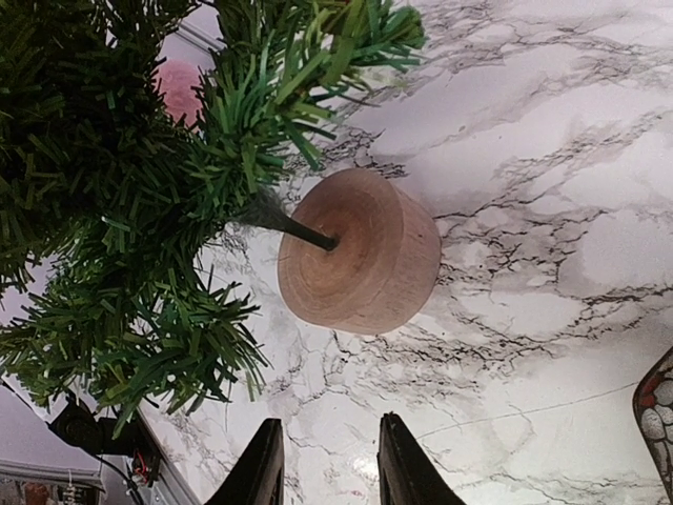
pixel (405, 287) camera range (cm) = 21
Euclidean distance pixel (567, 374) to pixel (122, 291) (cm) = 21
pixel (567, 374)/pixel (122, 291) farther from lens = pixel (567, 374)
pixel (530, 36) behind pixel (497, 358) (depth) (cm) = 4
